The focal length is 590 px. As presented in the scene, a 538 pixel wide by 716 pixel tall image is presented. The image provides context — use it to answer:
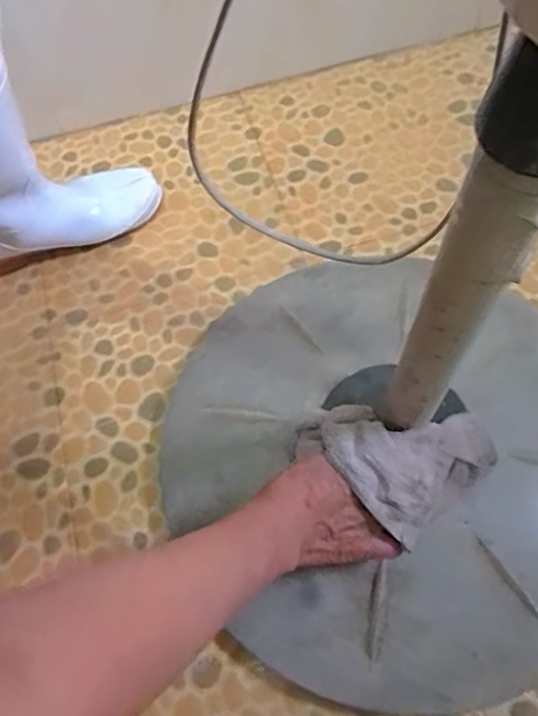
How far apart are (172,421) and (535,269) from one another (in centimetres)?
42.9

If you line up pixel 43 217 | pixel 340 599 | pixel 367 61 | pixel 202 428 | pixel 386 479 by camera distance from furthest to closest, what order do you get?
pixel 367 61, pixel 43 217, pixel 202 428, pixel 340 599, pixel 386 479

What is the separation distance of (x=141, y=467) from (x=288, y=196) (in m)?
0.374

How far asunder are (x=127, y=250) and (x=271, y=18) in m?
0.359

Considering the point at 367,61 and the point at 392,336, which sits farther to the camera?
the point at 367,61

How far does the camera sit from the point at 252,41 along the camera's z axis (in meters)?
0.780

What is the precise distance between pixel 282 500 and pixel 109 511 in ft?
0.721

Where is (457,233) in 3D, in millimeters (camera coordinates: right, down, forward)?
(80, -53, 254)

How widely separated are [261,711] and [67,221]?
20.04 inches

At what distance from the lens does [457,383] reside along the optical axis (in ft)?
1.799

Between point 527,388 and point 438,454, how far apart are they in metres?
0.143

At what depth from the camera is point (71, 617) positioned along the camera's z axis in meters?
0.257

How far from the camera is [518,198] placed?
0.711ft

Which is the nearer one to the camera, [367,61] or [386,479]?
[386,479]

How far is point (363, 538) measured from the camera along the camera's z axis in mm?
445

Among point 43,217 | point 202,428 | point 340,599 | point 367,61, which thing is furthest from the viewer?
point 367,61

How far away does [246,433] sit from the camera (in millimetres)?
547

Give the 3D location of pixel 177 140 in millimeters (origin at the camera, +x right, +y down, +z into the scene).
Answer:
(-122, -290, 786)

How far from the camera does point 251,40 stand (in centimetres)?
77.5

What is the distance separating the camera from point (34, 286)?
27.17 inches

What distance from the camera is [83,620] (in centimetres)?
25.9

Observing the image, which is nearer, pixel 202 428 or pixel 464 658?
pixel 464 658

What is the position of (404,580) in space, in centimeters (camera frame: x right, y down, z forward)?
(10.9, 17.9, 48.2)
